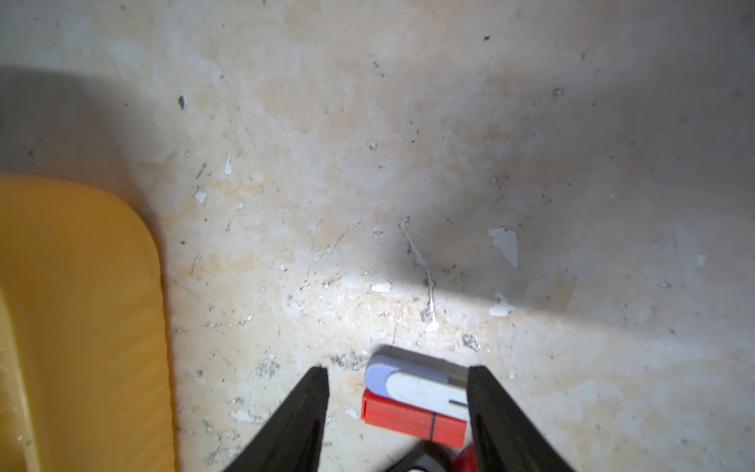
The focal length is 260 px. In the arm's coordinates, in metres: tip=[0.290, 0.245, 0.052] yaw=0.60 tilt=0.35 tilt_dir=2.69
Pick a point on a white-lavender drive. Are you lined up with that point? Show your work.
White-lavender drive: pixel (413, 382)
Spot straight below the gripper: (401, 321)
Error right in the picture ≈ 0.007 m
Error up in the picture ≈ -0.028 m
Picture right, in the arm's axes = (cos(yaw), sin(yaw)) = (cos(0.60), sin(0.60)) = (0.825, 0.565)
Picture up, in the arm's axes = (-sin(yaw), cos(yaw)) = (-0.565, 0.825)
Move = error right × picture right + error up × picture up = 0.007 × (0.825, 0.565) + (-0.028) × (-0.565, 0.825) = (0.022, -0.019) m
Goal = tip + move = (0.290, 0.245) + (0.022, -0.019) = (0.312, 0.226) m
Distance to move = √(0.022² + (-0.019)²) = 0.029 m
Lined up (within 0.02 m)? 0.029 ≥ 0.02, so no
